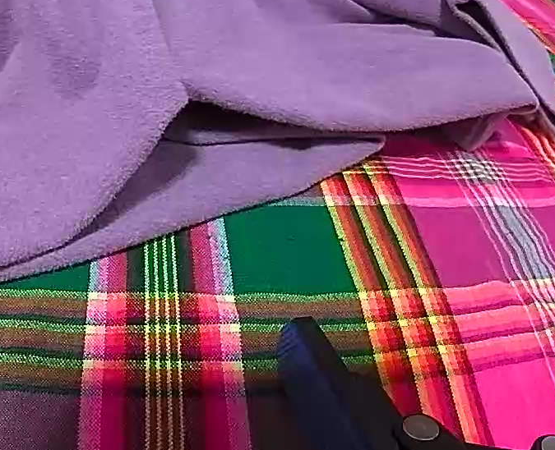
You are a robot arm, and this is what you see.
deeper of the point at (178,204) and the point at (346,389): The point at (178,204).
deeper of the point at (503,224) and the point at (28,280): The point at (503,224).
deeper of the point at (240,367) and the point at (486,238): The point at (486,238).
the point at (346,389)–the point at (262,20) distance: 14.2 cm.
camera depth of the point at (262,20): 18.3 cm.
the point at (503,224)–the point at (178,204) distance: 12.5 cm.
